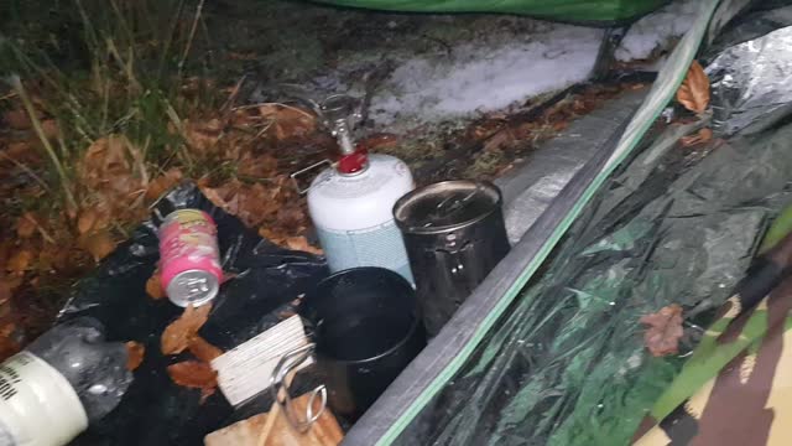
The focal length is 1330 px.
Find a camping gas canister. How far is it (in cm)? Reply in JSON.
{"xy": [358, 202], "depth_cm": 141.6}
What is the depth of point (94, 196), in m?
1.701
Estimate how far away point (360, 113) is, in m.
1.831
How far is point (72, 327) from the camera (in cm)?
144.6
